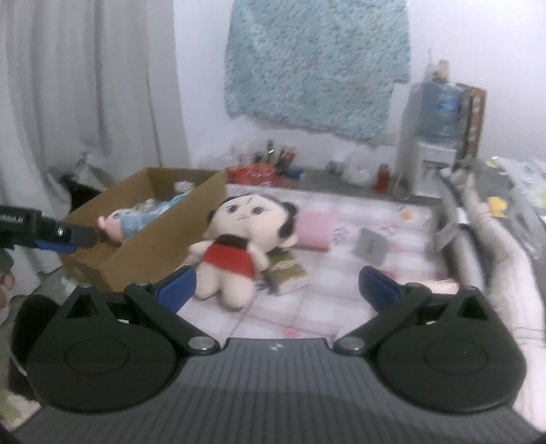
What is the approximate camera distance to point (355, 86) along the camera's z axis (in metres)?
1.552

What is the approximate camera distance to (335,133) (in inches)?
70.35

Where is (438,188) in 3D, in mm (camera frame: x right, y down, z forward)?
(442, -61, 596)

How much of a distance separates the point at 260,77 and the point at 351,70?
67.2 cm

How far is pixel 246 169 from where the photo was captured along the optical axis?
163.9 centimetres

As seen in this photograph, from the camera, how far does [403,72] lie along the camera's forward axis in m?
1.376

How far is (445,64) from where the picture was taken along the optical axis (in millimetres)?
1093

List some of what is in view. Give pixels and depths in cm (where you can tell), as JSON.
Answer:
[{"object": "water dispenser", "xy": [433, 150]}, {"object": "box", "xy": [154, 246], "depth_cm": 42.6}]

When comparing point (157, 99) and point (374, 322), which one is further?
point (157, 99)

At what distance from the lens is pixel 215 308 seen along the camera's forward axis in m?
0.386

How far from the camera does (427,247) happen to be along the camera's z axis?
18.54 inches

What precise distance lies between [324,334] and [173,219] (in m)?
0.340

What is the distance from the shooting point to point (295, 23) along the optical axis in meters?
1.450

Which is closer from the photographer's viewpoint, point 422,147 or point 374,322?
point 374,322

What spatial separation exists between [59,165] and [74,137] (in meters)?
0.203

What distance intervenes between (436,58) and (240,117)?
155.4 cm

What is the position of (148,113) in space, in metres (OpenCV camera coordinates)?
(-0.879, -0.667, 1.513)

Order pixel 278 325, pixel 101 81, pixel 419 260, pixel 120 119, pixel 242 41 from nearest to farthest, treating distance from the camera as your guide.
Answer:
pixel 278 325
pixel 419 260
pixel 101 81
pixel 120 119
pixel 242 41
